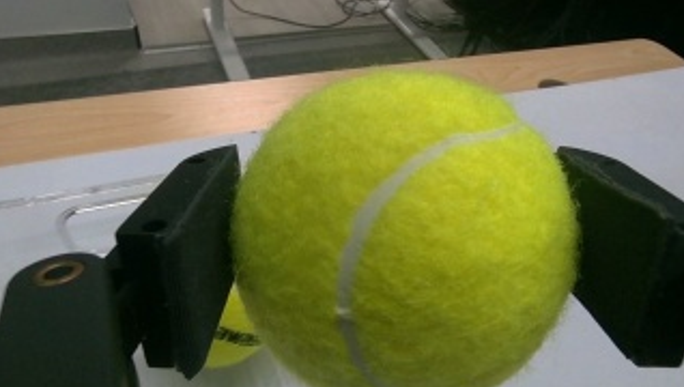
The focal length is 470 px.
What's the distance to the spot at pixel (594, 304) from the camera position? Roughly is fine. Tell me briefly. The depth at the spot at pixel (594, 304) is 4in.
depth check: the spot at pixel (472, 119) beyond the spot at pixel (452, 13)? No.
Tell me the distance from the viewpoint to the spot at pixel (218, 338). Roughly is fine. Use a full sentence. The distance from the camera to the spot at pixel (218, 338) is 8in.
